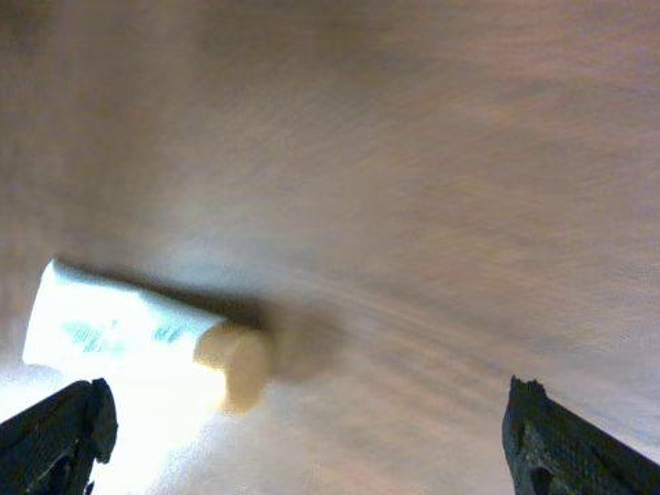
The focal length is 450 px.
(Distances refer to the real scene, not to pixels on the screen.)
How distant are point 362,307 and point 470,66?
0.447ft

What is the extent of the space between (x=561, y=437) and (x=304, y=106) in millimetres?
221

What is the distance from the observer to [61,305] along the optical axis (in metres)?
0.335

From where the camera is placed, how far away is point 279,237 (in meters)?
0.270

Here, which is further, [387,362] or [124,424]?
[124,424]

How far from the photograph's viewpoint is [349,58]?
0.246 metres

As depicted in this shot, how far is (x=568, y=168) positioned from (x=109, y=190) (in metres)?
0.295

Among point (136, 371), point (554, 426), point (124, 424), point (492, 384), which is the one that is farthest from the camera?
point (124, 424)

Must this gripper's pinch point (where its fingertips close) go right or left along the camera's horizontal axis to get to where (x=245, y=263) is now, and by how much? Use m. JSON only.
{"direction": "left", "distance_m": 0.047}

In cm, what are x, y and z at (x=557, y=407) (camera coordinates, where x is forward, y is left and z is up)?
(8.3, -4.1, -2.9)

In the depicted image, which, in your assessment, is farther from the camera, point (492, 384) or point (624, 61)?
point (492, 384)

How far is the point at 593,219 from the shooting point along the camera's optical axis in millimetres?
210

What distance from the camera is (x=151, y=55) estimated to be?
0.978 ft

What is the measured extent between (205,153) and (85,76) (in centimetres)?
13.0

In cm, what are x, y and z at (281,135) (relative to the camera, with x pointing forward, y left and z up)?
(26.5, 3.0, 6.7)

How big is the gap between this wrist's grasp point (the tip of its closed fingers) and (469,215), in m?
0.163

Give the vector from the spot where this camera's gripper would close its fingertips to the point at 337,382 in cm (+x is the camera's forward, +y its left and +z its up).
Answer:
(16.8, -1.1, -4.5)

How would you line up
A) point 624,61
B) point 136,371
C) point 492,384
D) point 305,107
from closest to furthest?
point 624,61 < point 492,384 < point 305,107 < point 136,371

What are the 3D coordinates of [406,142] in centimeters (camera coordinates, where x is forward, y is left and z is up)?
(23.8, -4.0, 5.5)

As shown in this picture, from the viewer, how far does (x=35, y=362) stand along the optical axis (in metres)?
0.368

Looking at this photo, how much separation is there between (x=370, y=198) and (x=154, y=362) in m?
0.182

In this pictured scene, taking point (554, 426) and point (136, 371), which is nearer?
point (554, 426)

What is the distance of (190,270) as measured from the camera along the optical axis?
0.297 metres

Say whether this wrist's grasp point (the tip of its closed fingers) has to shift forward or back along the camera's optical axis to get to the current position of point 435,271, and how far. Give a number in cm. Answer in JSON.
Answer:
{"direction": "forward", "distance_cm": 14.3}

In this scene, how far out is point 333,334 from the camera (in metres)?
0.261

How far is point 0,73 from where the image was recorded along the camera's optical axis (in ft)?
1.186

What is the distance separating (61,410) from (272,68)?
23.3 cm
